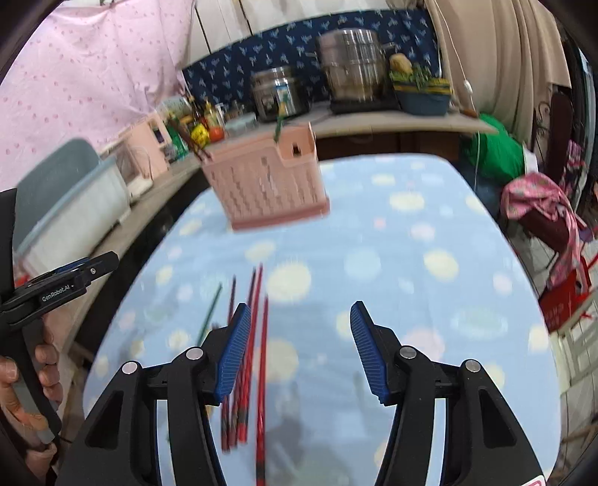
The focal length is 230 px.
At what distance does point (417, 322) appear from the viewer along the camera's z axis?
21.3 centimetres

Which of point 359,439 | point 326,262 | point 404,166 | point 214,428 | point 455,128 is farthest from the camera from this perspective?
point 455,128

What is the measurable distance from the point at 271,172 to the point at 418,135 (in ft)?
2.263

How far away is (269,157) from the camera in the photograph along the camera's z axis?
0.320m

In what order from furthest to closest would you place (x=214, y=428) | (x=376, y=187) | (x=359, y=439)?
(x=376, y=187) → (x=214, y=428) → (x=359, y=439)

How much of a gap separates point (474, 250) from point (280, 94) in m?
0.956

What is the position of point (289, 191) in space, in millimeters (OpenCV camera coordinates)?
(-17, -95, 363)

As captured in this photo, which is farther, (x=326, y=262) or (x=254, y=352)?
(x=326, y=262)

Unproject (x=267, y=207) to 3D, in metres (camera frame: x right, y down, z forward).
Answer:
(-0.055, -0.074, 0.383)

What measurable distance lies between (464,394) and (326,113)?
1.050 meters

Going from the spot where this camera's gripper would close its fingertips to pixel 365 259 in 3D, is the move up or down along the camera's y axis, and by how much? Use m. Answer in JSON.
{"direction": "up", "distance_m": 0.026}

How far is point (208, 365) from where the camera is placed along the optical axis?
72 millimetres

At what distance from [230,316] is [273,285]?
0.234 ft

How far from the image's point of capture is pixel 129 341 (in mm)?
288

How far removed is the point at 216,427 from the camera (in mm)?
179

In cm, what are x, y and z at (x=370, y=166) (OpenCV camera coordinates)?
(15.8, -19.3, 48.7)

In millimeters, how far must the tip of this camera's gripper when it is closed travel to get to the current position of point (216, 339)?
56

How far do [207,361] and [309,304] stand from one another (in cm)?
20.3

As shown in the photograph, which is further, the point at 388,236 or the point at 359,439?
the point at 388,236

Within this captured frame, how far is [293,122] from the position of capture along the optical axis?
0.868 metres

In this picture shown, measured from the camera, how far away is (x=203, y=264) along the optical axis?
379 mm

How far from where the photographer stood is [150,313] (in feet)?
1.066

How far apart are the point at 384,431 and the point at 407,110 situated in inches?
36.88

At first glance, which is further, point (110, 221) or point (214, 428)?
point (110, 221)

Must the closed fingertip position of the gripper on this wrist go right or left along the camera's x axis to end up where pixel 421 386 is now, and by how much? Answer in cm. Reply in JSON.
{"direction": "right", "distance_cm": 3.6}

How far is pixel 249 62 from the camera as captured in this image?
94.2 cm

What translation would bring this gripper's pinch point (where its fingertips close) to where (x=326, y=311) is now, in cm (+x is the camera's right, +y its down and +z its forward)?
(2.9, 3.2, 12.7)
